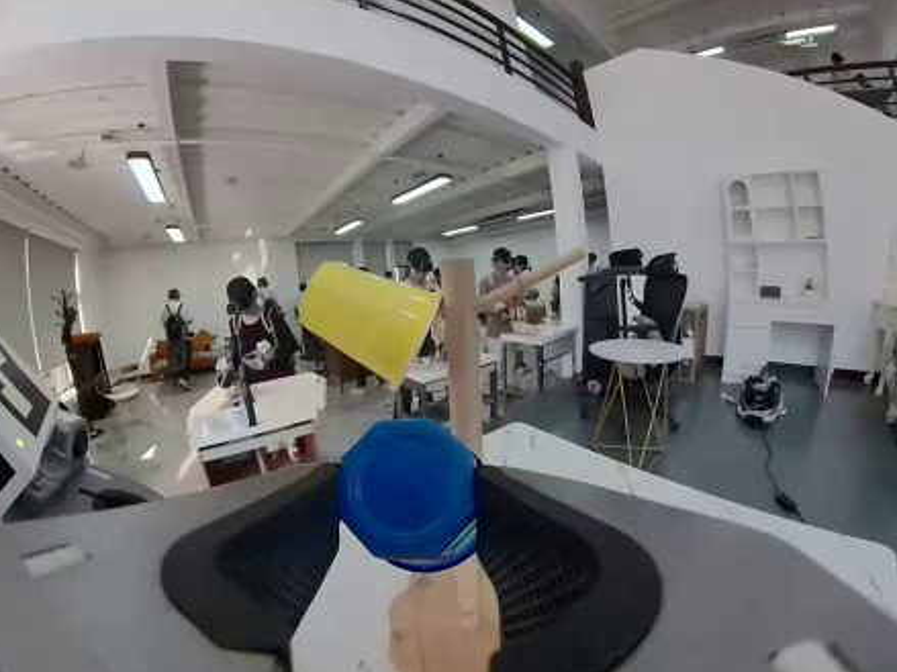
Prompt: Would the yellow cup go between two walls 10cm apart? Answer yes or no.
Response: Yes

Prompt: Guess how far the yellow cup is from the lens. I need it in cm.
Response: Around 18.3cm

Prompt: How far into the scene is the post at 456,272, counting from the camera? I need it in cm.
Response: Around 18.3cm

